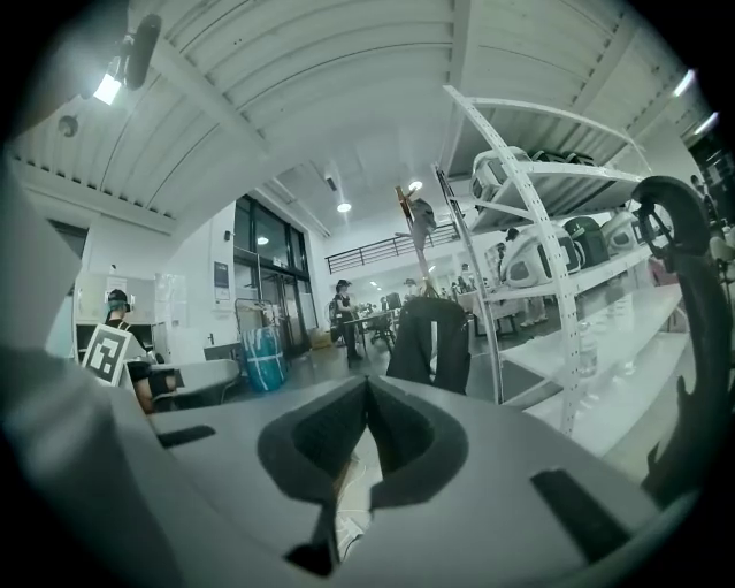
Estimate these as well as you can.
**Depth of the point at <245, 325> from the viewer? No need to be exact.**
Around 117 in

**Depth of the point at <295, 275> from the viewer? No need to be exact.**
Around 201 in

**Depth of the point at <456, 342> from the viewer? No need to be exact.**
Around 24 in

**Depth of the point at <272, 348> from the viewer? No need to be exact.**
Around 90 in

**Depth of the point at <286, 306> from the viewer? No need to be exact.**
Around 175 in

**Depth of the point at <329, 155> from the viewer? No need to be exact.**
Around 136 in

